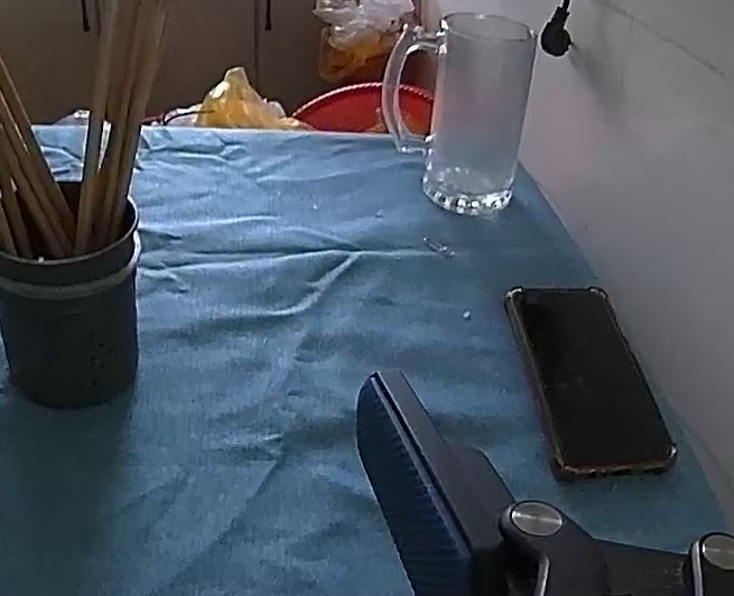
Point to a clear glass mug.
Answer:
(479,114)

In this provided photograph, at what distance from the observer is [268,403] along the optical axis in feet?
1.235

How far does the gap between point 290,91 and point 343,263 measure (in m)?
1.189

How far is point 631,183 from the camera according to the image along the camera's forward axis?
2.144 feet

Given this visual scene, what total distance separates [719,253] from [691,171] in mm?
78

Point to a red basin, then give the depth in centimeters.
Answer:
(350, 109), 106.1 centimeters

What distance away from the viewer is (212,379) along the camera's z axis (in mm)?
384

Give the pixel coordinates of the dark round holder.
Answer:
(64, 310)

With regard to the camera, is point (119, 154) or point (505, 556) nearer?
point (505, 556)

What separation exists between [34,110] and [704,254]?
4.956ft

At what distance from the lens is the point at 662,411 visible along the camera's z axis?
402mm

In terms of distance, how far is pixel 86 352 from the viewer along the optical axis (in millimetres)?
327

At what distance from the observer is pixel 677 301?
58.3cm

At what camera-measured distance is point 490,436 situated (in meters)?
0.380

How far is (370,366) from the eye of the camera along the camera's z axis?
41.2 centimetres

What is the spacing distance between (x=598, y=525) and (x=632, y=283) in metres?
0.377

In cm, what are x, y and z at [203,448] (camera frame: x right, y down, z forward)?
(-8.1, 7.9, 34.4)

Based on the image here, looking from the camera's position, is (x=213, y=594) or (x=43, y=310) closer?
(x=213, y=594)

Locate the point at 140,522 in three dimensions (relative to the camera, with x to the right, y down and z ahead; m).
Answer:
(-0.100, 0.109, 0.301)

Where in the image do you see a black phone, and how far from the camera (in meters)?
[591, 383], 0.409 meters

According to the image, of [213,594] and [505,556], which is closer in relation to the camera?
[505,556]
